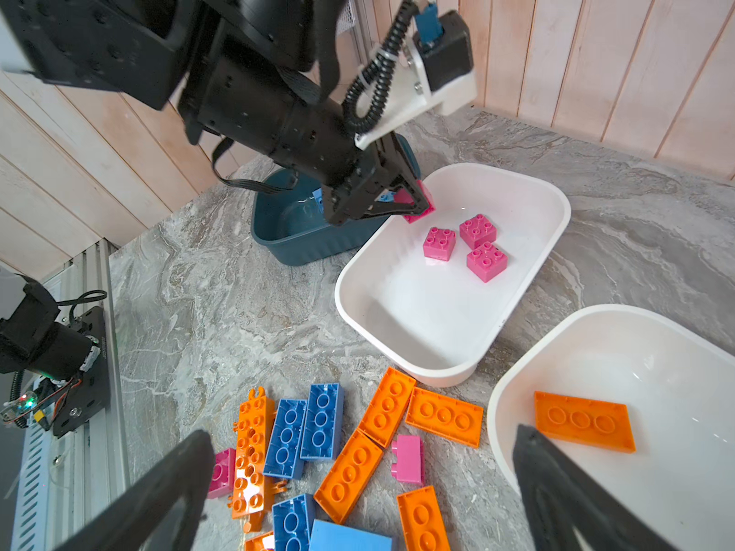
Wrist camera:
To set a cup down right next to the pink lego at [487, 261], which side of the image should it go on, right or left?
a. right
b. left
a
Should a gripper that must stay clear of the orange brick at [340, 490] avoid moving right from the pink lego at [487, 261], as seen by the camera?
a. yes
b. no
b
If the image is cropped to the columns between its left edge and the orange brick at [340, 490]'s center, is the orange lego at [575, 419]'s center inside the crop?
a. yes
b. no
b
